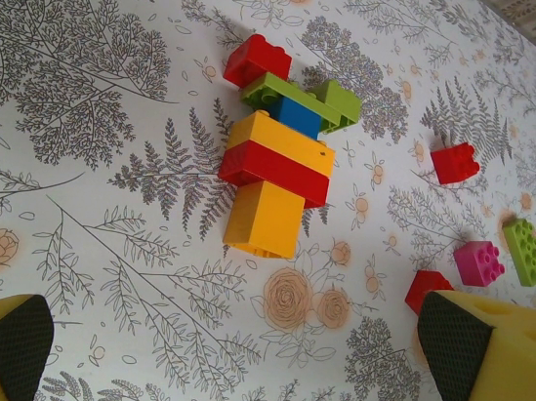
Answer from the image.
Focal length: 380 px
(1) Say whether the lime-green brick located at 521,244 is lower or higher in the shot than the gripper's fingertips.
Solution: In the shot, the lime-green brick located at 521,244 appears higher than the gripper's fingertips.
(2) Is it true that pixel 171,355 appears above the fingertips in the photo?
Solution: No.
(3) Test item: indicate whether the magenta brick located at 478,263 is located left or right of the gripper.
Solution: It's right for the magenta brick located at 478,263.
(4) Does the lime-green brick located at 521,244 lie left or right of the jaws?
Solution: Right, no doubt.
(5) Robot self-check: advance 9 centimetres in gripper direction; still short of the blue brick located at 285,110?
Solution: Yes
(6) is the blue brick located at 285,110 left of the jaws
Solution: No
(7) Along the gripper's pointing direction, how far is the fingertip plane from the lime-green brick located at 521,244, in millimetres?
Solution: Roughly 247 millimetres ahead of the tips.
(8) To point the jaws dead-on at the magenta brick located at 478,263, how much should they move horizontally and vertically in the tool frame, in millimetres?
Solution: It's 217 millimetres right and 143 millimetres down.
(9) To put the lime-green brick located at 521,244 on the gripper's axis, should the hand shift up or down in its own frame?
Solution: Go down.
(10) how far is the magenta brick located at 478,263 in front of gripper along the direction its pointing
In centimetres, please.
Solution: Approximately 19.2 centimetres.
